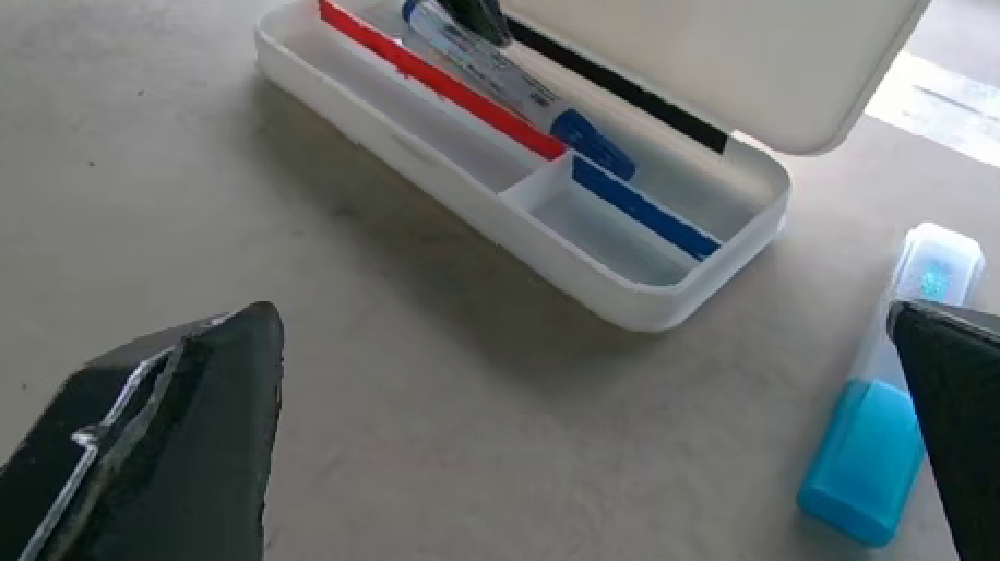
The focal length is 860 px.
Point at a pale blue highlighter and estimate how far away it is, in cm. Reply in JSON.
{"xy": [859, 481], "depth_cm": 20.7}
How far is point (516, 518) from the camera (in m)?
0.203
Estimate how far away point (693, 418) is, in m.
0.227
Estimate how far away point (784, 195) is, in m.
0.271
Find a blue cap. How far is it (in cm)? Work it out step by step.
Pixel: (573, 129)
Edge pixels: (557, 118), (634, 168)
Size in pixels = sqrt((634 - 557)^2 + (168 - 118)^2) = 92 px
Real size ≈ 3.2 cm
Depth = focal length * real size / size in pixels = 860 * 3.2 / 92 = 29.9 cm
